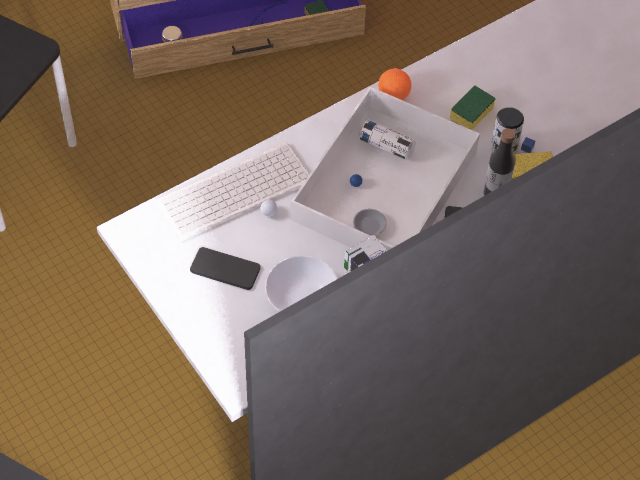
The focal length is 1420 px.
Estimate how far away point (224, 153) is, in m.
4.564
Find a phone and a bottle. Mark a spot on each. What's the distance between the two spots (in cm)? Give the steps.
Phone: at (225, 268), depth ≈ 328.8 cm
Bottle: at (501, 163), depth ≈ 329.6 cm
Gap in the image plane ≈ 68.3 cm
Depth gap = 329.6 - 328.8 = 0.8 cm
Total distance = √(gap in the image plane² + depth gap²) = √(68.3² + 0.8²) = 68.3 cm
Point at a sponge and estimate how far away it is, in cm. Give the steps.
Pixel: (472, 107)
Edge pixels: (458, 123), (486, 93)
Apparent size = √((486 - 458)² + (123 - 93)²) = 41 px
Actual size ≈ 10.7 cm
Depth = focal length · actual size / apparent size = 1420 · 10.7 / 41 = 370.6 cm
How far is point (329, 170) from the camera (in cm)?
345.8
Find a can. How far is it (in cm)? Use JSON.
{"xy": [510, 122], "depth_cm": 340.0}
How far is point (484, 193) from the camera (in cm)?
342.4
